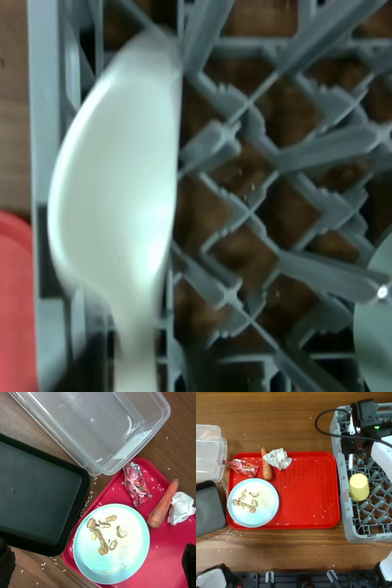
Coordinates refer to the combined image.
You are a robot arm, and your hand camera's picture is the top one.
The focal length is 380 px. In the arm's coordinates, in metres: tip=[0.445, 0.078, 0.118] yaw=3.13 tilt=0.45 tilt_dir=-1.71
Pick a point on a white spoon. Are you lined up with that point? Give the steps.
White spoon: at (119, 177)
Where the gripper would land: (132, 277)
Error right in the image ≈ -0.007 m
Error up in the image ≈ 0.045 m
Image right, in the arm's axes = (cos(yaw), sin(yaw)) = (cos(3.13), sin(3.13)) = (-1.000, 0.012)
Image up, in the arm's axes = (-sin(yaw), cos(yaw)) = (-0.012, -1.000)
Move = error right × image right + error up × image up = -0.007 × (-1.000, 0.012) + 0.045 × (-0.012, -1.000) = (0.006, -0.045) m
New position = tip + move = (0.445, 0.078) + (0.006, -0.045) = (0.451, 0.033) m
Length of the move = √(0.006² + (-0.045)²) = 0.045 m
Lined up (within 0.02 m)? 0.045 ≥ 0.02, so no
